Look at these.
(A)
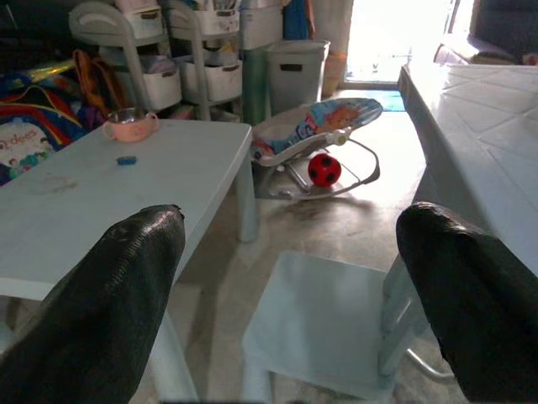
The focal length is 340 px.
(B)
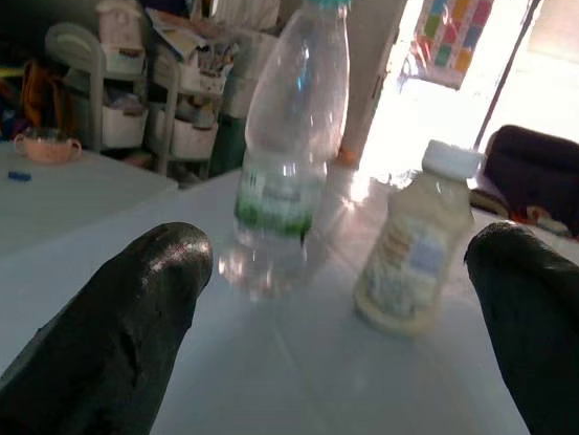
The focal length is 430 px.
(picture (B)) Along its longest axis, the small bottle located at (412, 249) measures 0.12 meters.
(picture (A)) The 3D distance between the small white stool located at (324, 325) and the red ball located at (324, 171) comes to 0.88 meters.
